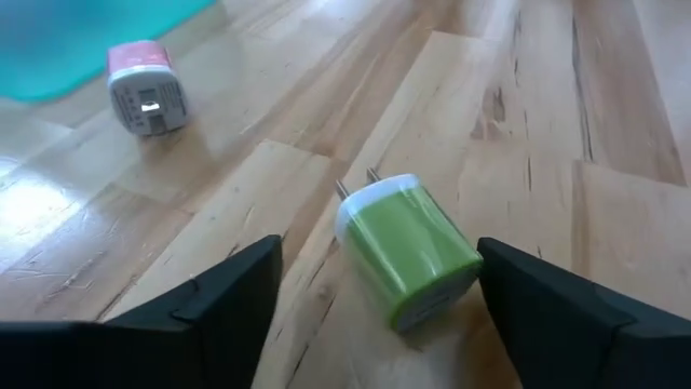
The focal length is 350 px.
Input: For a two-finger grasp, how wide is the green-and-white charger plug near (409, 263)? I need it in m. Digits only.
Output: 0.029
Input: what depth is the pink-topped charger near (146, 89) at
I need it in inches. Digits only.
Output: 5.9
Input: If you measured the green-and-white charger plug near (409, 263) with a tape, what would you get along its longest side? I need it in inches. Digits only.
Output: 1.7
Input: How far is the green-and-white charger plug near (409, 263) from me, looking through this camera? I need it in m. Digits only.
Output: 0.087
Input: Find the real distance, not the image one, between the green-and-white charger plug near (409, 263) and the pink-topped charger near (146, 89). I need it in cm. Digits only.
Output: 13.5
